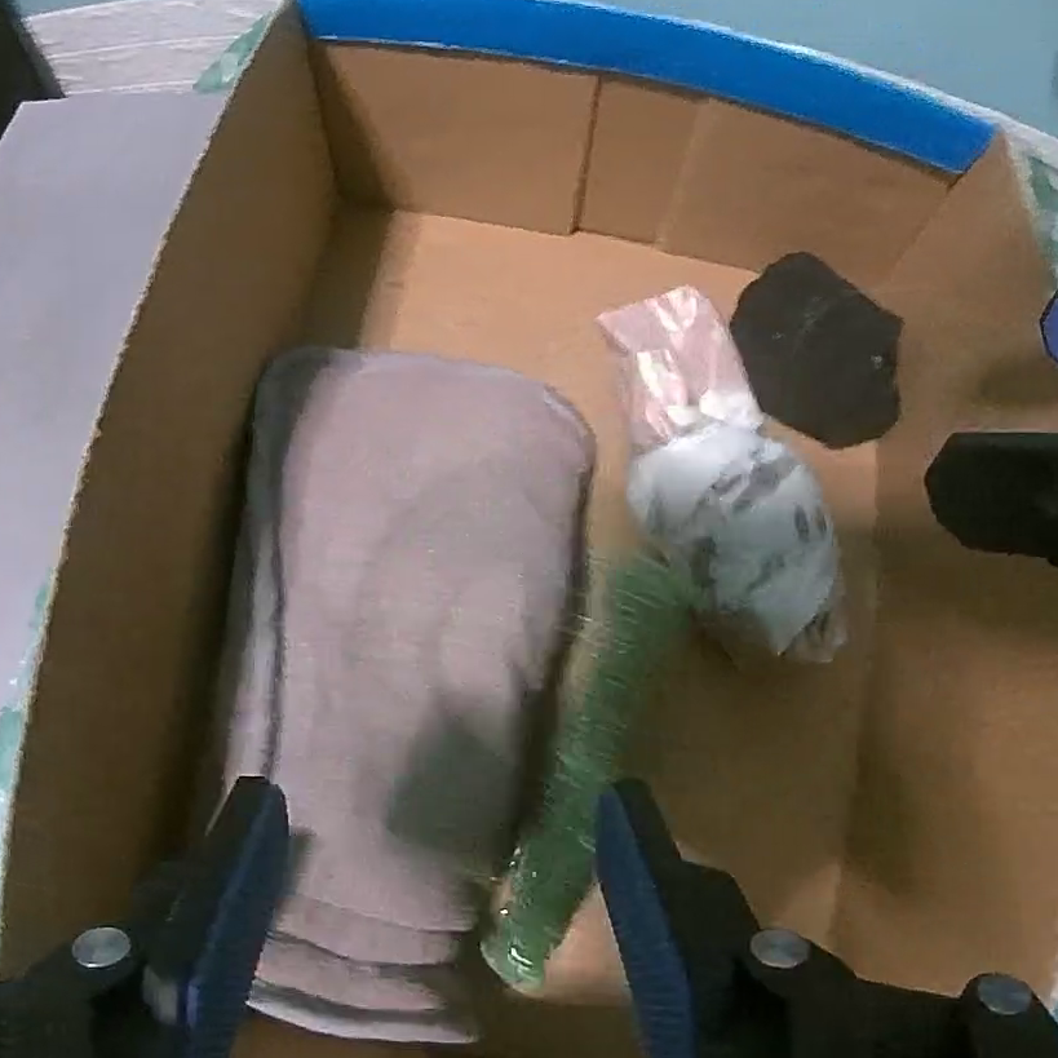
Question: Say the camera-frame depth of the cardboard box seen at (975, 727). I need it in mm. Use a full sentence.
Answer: Relative to the camera, the cardboard box seen at (975, 727) sits at a depth of 175 mm.

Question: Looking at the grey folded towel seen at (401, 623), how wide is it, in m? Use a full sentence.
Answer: For the grey folded towel seen at (401, 623), the width is 0.093 m.

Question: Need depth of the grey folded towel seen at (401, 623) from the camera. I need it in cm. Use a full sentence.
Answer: The distance from the camera to the grey folded towel seen at (401, 623) is 21.8 cm.

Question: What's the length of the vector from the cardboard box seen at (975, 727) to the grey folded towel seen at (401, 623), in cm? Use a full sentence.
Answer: The distance of the cardboard box seen at (975, 727) from the grey folded towel seen at (401, 623) is about 16.3 cm.

